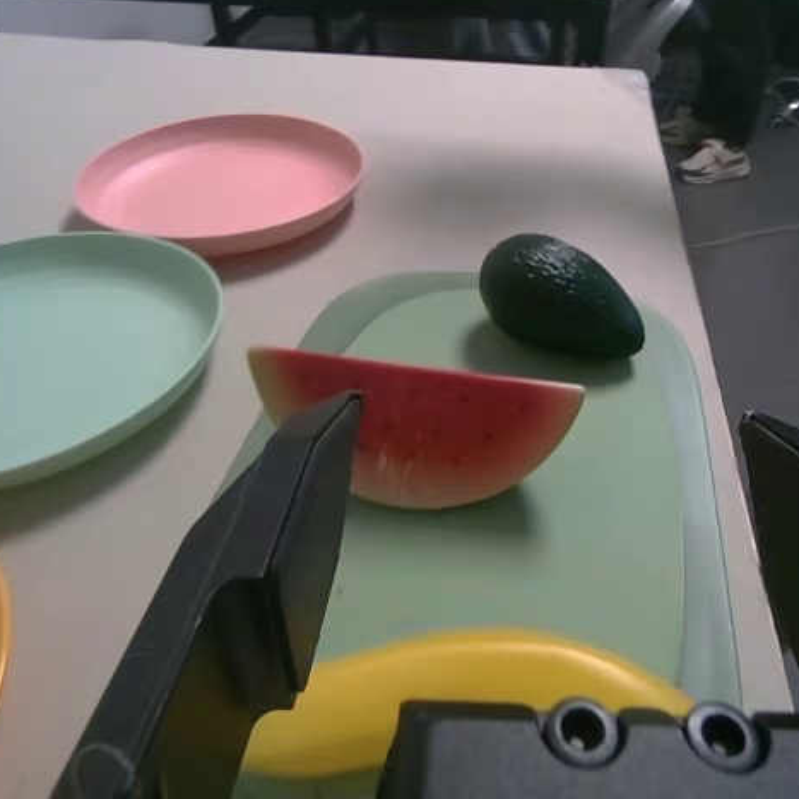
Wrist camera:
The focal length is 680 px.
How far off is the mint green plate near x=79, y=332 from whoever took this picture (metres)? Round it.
0.36 metres.
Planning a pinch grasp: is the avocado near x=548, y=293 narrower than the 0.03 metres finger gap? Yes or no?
No.
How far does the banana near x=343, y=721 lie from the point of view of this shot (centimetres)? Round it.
20 centimetres.
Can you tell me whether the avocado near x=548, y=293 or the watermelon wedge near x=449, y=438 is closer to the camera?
The watermelon wedge.
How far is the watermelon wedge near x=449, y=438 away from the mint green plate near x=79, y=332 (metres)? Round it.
0.24 metres.
